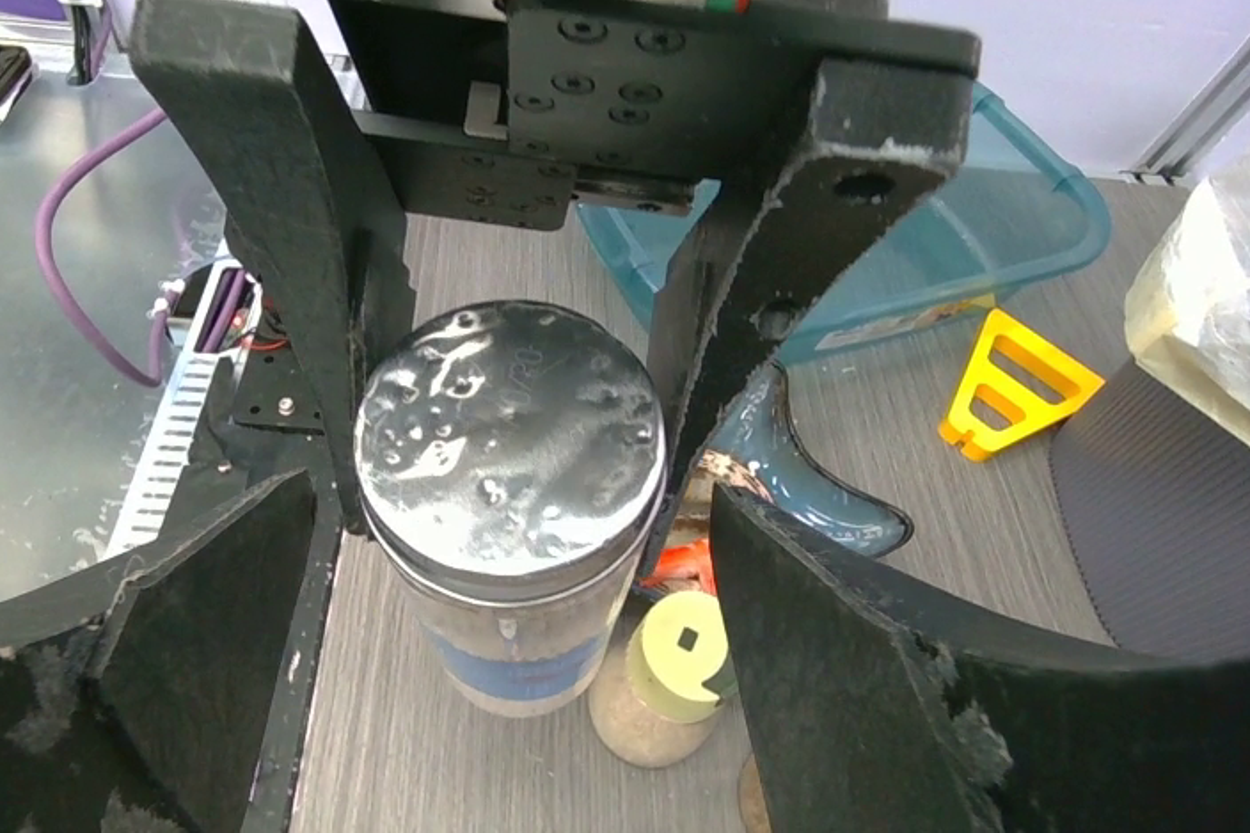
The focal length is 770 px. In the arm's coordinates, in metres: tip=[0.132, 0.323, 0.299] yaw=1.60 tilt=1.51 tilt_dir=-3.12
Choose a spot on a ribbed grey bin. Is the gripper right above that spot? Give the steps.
Ribbed grey bin: at (1163, 482)
Going straight down, the gripper lands at: (506, 496)
Gap right in the picture ≈ 0.367 m
Gap up in the picture ≈ 0.136 m
Picture right, in the arm's axes = (cos(yaw), sin(yaw)) = (cos(1.60), sin(1.60)) = (-0.029, 1.000)
Picture up, in the arm's axes = (-sin(yaw), cos(yaw)) = (-1.000, -0.029)
Move = gap right × picture right + gap up × picture up = 0.367 × (-0.029, 1.000) + 0.136 × (-1.000, -0.029) = (-0.147, 0.363) m
Target = tip + move = (0.132, 0.323) + (-0.147, 0.363) = (-0.015, 0.686) m
Distance to move = √((-0.147)² + 0.363²) = 0.392 m
Lined up (within 0.02 m)? 0.392 ≥ 0.02, so no
